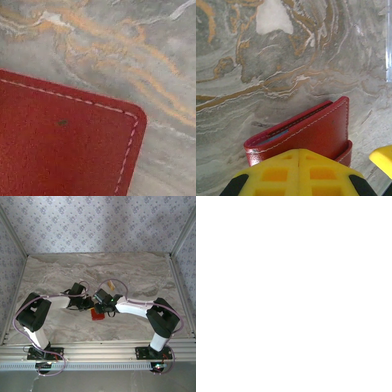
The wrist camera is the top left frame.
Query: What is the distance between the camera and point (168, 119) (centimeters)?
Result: 13.1 cm
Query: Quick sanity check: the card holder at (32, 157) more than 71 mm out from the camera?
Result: yes
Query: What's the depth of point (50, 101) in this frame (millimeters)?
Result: 116 mm
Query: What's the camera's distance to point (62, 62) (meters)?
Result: 0.130 m
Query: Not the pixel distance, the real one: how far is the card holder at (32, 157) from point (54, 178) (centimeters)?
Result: 0.9 cm
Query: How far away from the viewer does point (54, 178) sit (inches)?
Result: 4.5 in
